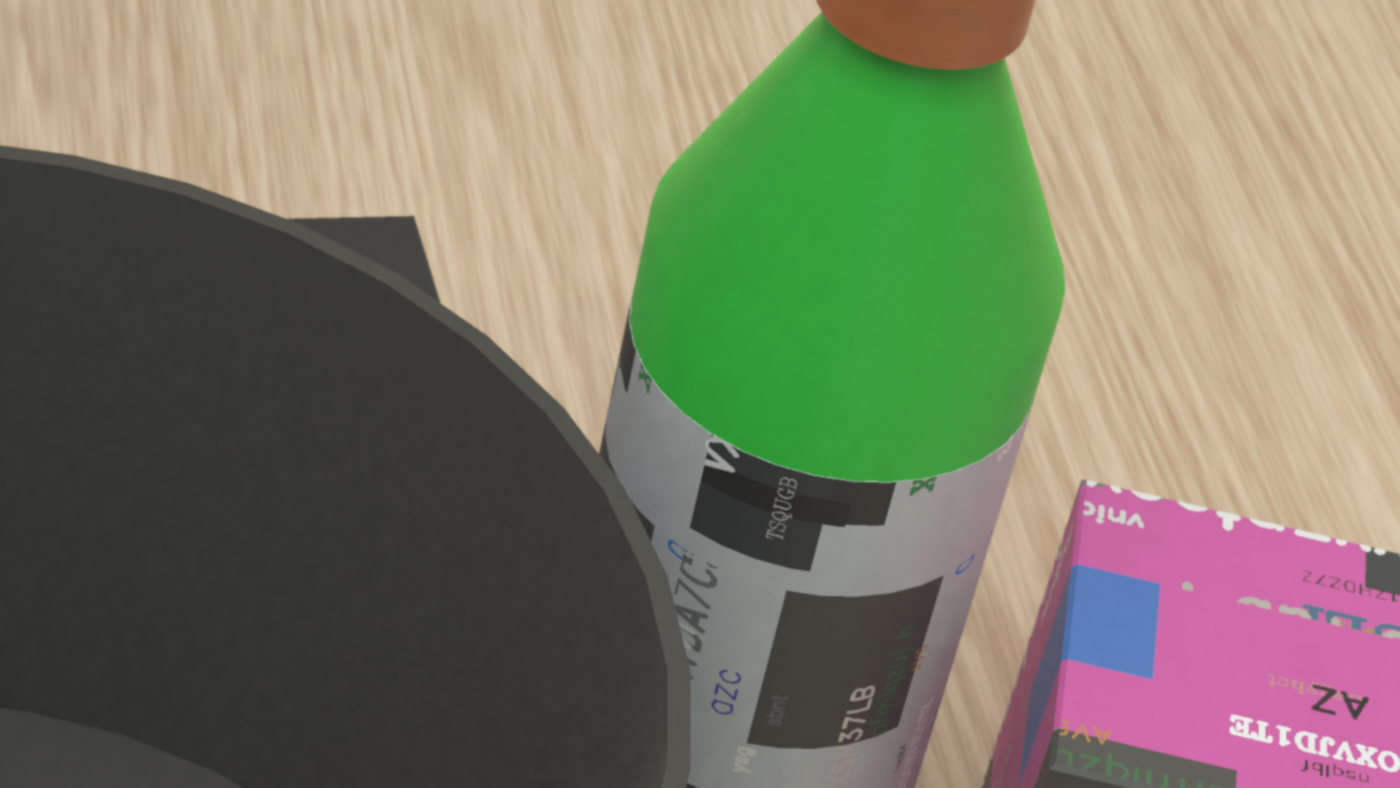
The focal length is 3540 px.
- The point at 1335,274 and the point at 276,501: which is further from the camera? Reply in plain English.
- It's the point at 1335,274.
- i need the depth for the point at 192,647
Reply in plain English.
- About 565 mm from the camera.
- Range to the point at 1390,612? Reply in plain English.
- The camera is 554 mm from the point at 1390,612.
- I'm wondering how far the point at 1335,274 is from the point at 276,501. Reply in plain English.
- Somewhere around 289 mm.
- Please estimate how far the point at 1390,612 lies from the point at 565,671. Reply in plain English.
- Estimated: 138 mm.
- Depth of the point at 1134,497 from the viewer? Reply in plain English.
- I'd estimate 564 mm.
- Estimate depth: the point at 690,231. Reply in plain English.
- It's 497 mm away.
